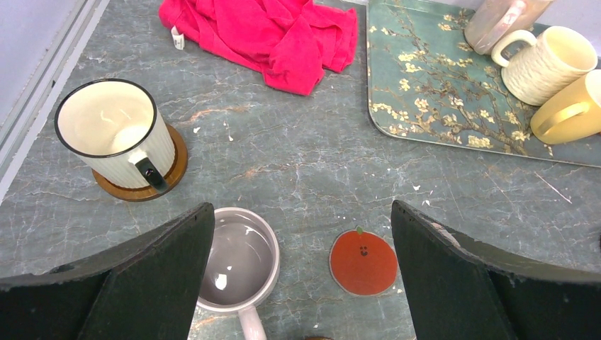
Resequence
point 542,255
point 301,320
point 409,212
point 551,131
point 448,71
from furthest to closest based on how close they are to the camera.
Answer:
point 448,71, point 551,131, point 542,255, point 301,320, point 409,212

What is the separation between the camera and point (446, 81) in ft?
1.68

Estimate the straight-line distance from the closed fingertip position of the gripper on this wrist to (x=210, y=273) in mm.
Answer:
241

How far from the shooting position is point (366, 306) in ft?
1.18

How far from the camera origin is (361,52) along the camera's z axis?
1.697ft

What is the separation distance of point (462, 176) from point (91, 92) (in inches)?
18.85

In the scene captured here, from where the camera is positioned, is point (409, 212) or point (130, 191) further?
point (130, 191)

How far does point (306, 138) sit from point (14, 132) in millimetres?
363

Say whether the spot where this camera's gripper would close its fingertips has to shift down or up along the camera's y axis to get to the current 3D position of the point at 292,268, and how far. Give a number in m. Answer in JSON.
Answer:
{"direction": "down", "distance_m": 0.097}

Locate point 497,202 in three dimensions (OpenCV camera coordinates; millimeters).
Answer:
(280, 47, 444)

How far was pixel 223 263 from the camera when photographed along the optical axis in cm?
34.9

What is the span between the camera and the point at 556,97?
45.6 cm

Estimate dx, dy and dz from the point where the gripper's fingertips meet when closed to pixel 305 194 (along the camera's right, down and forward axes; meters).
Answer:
(0.002, 0.012, 0.253)

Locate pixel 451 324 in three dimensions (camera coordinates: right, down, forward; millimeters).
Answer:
(42, 45, 88)

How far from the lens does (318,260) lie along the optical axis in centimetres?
37.2

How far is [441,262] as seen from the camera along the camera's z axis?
9.4cm

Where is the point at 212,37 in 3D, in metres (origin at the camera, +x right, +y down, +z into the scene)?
(-0.139, -0.199, 0.454)

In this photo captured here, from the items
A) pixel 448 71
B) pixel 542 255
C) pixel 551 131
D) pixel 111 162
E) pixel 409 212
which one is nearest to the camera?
pixel 409 212

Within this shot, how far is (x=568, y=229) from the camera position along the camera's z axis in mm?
446

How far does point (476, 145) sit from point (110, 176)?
0.50 meters

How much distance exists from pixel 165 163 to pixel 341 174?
8.79 inches

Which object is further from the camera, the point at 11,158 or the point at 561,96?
the point at 561,96

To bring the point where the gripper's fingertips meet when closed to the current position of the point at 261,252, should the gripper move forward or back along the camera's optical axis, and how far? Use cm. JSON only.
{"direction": "forward", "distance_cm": 20.9}

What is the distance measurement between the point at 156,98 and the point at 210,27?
140 mm

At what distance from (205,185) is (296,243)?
135 mm

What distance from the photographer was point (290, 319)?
1.121ft

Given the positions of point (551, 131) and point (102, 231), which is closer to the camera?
point (102, 231)
